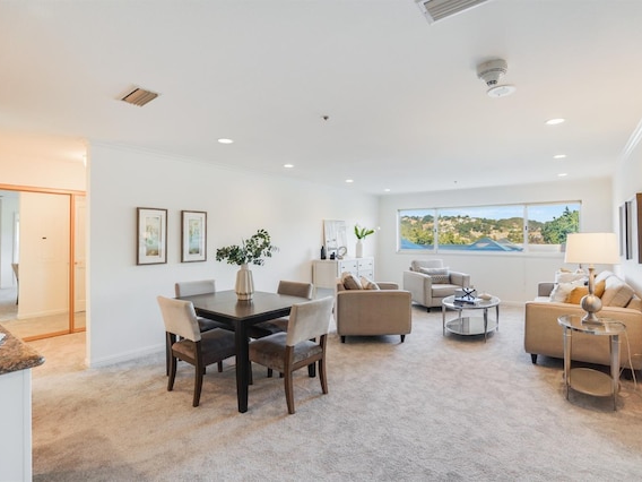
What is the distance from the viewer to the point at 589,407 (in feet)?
9.38

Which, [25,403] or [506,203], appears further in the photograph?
[506,203]

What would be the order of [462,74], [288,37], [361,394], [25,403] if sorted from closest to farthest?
[25,403]
[288,37]
[462,74]
[361,394]

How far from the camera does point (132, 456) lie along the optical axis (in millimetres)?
2249

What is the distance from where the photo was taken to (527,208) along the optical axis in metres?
7.19

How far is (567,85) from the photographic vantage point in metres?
2.47

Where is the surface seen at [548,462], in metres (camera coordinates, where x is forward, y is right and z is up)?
(2.19, 1.37, -1.32)

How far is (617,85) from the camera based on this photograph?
2.48 metres

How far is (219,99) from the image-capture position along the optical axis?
8.80ft

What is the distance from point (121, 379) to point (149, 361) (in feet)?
1.69

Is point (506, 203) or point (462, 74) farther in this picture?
point (506, 203)

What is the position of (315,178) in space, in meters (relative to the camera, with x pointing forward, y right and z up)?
(6.27, -0.09, 1.09)

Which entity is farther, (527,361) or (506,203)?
(506,203)

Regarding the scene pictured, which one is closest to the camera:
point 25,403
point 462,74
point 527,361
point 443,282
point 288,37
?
point 25,403

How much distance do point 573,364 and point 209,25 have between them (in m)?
4.34

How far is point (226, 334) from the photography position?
330 centimetres

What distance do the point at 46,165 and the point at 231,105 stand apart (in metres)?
3.59

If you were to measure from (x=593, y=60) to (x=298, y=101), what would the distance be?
1.85 meters

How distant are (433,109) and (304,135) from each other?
129cm

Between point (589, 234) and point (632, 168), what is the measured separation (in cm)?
152

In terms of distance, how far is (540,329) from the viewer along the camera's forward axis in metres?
3.72

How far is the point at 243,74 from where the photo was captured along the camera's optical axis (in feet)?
7.46

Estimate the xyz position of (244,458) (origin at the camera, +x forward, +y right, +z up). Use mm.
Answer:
(2229, -470, -1340)
